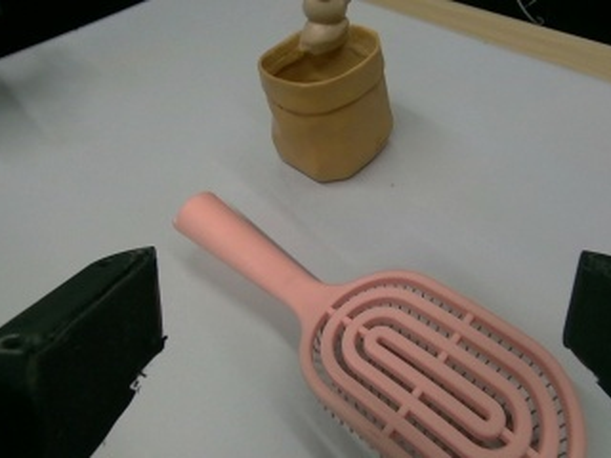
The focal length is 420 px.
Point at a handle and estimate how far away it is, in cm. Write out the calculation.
Pixel: (209, 224)
Edges: (240, 271), (266, 236)
Apparent size = sqrt((266 - 240)**2 + (271 - 236)**2) = 44 px
Actual size ~ 2.4 cm
Distance = focal length * actual size / apparent size = 420 * 2.4 / 44 = 22.9 cm
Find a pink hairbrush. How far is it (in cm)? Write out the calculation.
Pixel: (438, 380)
Edges: (334, 415), (415, 273)
Apparent size = sqrt((415 - 334)**2 + (415 - 273)**2) = 163 px
Actual size ~ 7.0 cm
Distance = focal length * actual size / apparent size = 420 * 7.0 / 163 = 18.0 cm
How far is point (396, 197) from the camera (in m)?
0.270
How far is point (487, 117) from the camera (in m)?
0.308
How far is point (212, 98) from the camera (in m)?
0.365
